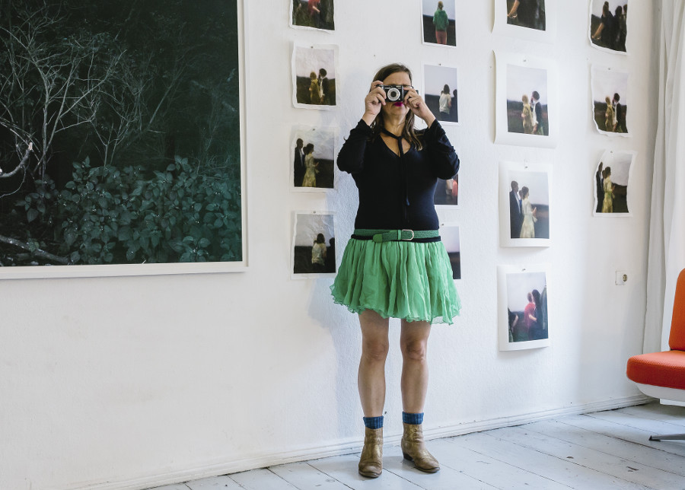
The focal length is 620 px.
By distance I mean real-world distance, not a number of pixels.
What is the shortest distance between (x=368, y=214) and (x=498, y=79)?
1.08 metres

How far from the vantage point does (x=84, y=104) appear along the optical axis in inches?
85.8

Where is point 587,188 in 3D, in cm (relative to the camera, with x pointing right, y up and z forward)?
(129, 30, 326)

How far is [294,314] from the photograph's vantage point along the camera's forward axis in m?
2.55

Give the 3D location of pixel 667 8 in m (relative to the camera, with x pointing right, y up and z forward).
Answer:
(1.75, 1.27, 3.34)

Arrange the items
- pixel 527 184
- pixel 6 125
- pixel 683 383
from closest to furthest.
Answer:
pixel 6 125 < pixel 683 383 < pixel 527 184

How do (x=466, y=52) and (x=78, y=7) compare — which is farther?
(x=466, y=52)

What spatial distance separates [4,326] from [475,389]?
6.57 ft

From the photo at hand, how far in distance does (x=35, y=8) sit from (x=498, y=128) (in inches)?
78.6

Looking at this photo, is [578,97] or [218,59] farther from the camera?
[578,97]

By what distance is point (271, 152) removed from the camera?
2502 millimetres

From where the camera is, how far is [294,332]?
2547 mm

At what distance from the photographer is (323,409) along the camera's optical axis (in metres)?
2.60

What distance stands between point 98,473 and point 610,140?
2.91 m

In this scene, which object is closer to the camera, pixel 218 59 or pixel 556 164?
pixel 218 59

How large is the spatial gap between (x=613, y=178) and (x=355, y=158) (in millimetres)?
1719

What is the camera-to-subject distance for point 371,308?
232 centimetres

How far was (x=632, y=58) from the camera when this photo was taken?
11.1 feet

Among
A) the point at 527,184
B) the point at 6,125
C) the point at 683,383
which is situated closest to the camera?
the point at 6,125

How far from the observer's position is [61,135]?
2150 mm

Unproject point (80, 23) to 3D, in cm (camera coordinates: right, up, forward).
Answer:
(-92, 77, 217)

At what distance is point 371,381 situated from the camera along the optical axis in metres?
2.41

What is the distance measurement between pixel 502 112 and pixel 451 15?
515 mm
